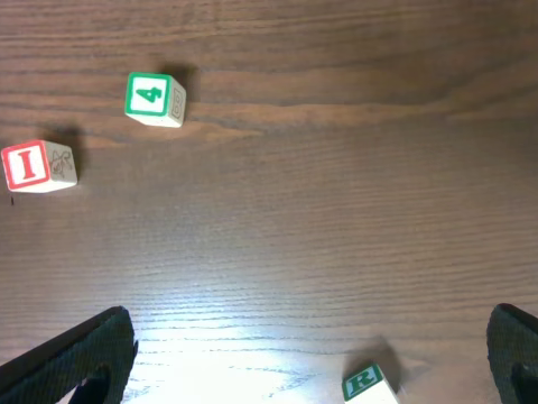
Camera distance of the block near (x=37, y=161)?
Answer: 0.245 m
Which side of the fingers is the block near (x=37, y=161) on, and how far over?
Answer: 0.183 m to the left
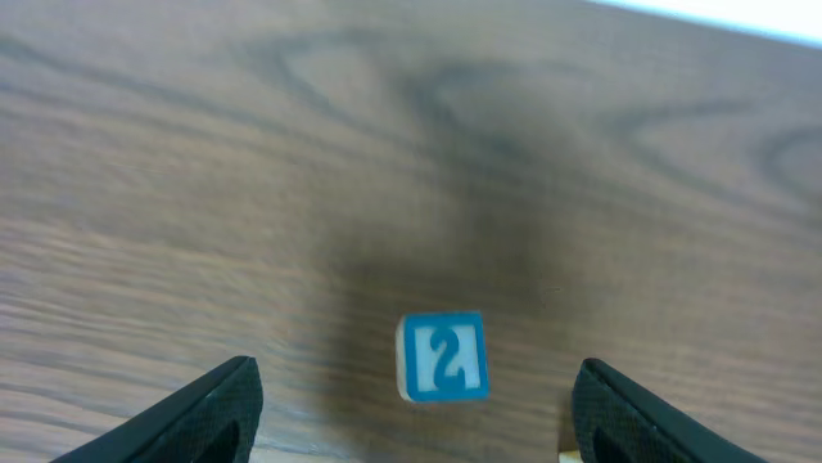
Camera distance of the block near (x=441, y=338)?
Answer: 0.154 m
Which side of the fingers is the block near (x=441, y=338) on, and how far over?
Answer: 0.011 m to the right
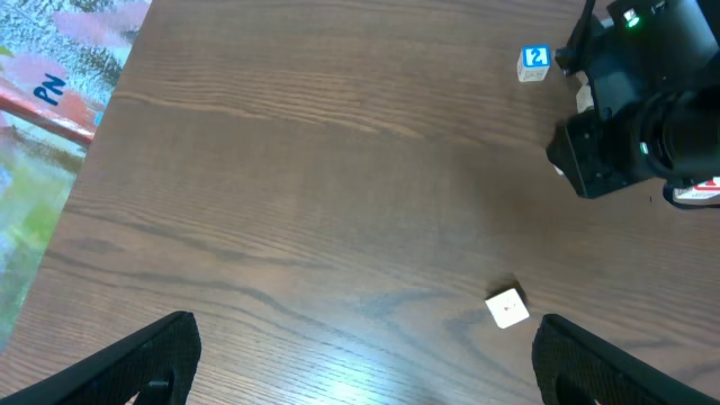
Camera distance of the block near (x=536, y=55)?
Answer: 0.434 m
Which side of the fingers is the block near (x=536, y=55) on, and how far over?
Answer: 0.206 m to the right
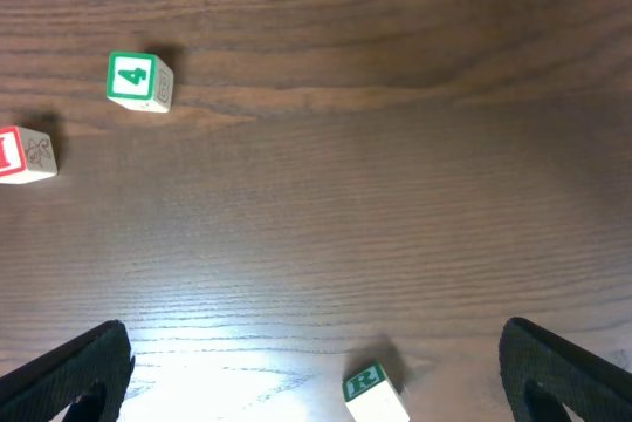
Camera distance of the block near (x=14, y=156)?
Answer: 0.235 m
Which side of the fingers is the block near (x=14, y=156) on, and how far over?
Answer: 0.185 m to the left
